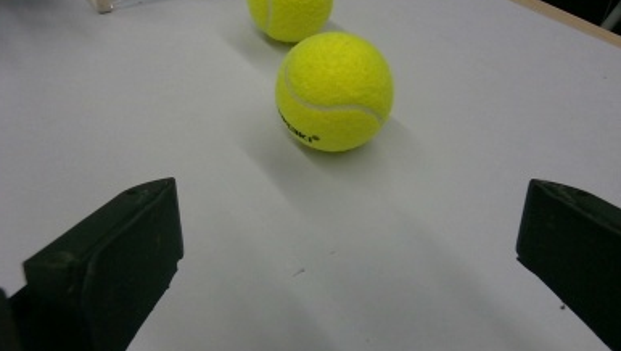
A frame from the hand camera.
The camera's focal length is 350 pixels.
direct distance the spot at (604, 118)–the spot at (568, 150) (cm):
6.0
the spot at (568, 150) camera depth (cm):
23.3
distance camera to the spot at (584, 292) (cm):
7.1
